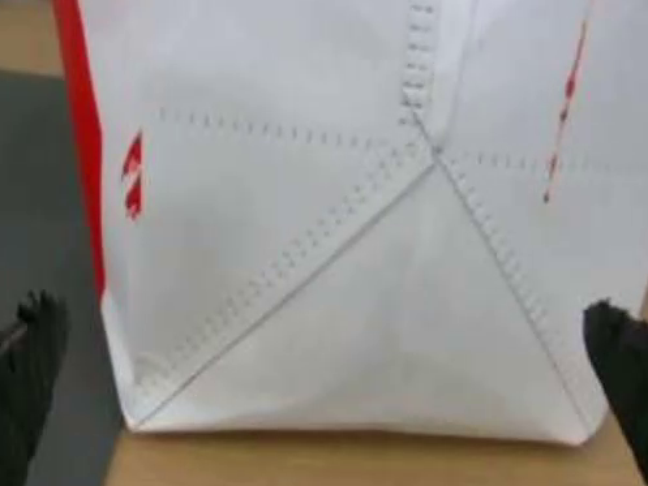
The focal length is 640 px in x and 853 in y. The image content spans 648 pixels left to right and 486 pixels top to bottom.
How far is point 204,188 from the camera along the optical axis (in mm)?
225

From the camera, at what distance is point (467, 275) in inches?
9.48

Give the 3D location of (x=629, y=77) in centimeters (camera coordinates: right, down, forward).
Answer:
(10.5, -4.2, 23.0)

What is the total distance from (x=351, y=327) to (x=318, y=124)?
0.199 ft

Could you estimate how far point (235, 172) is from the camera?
224 mm

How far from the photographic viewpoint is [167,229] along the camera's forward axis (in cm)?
22.9

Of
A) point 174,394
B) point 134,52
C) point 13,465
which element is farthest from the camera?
point 174,394

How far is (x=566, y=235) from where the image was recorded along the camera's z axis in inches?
9.56

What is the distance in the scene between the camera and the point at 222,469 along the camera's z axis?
251 mm

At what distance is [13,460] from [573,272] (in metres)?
0.21

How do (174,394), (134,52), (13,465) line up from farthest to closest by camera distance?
1. (174,394)
2. (134,52)
3. (13,465)

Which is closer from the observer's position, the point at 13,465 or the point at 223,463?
the point at 13,465

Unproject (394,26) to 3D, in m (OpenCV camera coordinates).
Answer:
(0.022, -0.052, 0.214)

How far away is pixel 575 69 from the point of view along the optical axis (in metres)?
0.23

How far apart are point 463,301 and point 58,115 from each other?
37.8 cm

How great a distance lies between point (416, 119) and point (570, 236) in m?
0.07

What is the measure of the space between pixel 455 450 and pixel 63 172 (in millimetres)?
295

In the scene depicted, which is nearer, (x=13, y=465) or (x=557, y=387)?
(x=13, y=465)

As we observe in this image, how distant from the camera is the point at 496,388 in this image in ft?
0.86

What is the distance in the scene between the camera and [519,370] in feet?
0.85

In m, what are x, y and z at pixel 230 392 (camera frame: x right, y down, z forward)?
(-0.038, 0.045, 0.249)

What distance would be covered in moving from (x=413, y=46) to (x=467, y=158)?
0.115ft

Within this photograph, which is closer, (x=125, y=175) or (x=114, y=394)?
(x=125, y=175)
